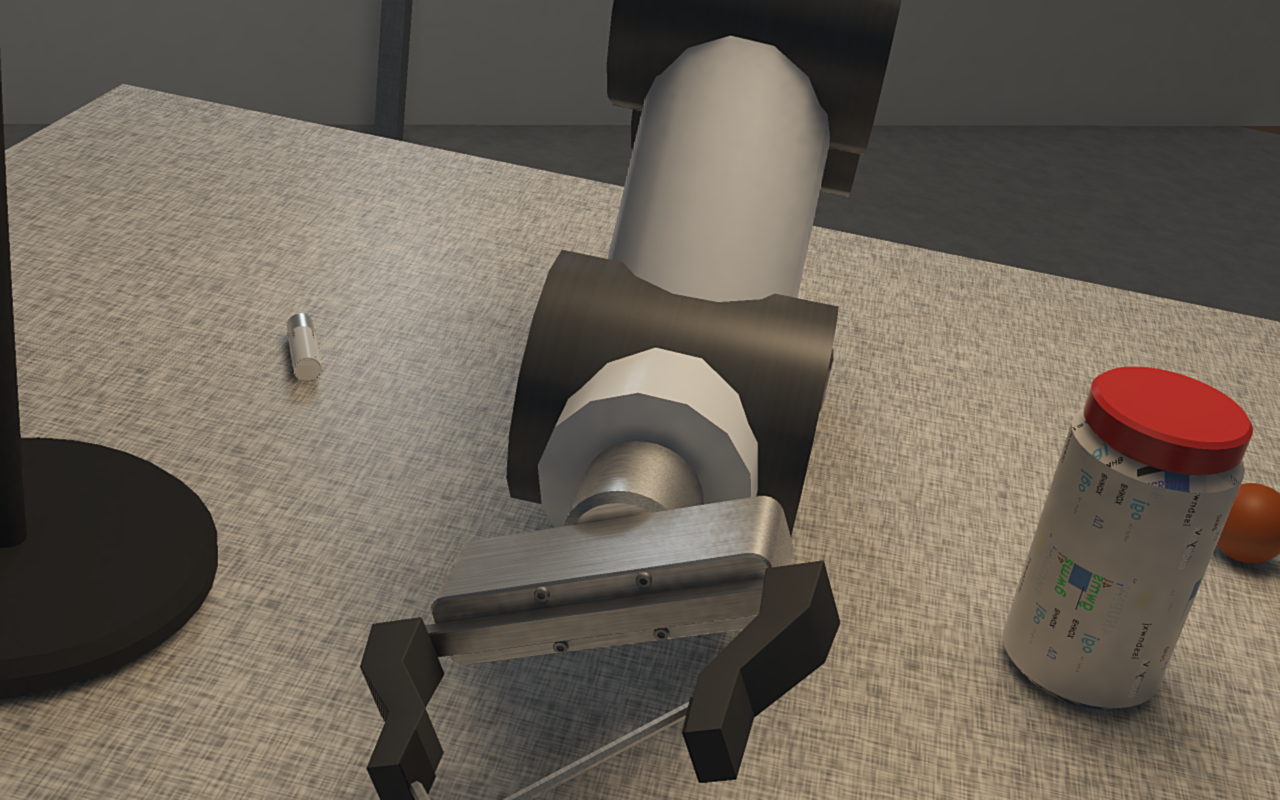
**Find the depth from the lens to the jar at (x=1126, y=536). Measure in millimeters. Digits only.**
587

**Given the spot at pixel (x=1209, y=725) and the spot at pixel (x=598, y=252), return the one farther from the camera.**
spot at pixel (x=598, y=252)

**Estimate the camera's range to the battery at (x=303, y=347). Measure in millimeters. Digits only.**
777

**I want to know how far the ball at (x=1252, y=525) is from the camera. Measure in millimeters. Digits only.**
730

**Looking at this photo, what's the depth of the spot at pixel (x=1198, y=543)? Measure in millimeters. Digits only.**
589

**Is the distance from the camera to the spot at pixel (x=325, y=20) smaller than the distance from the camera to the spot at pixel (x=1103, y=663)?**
no

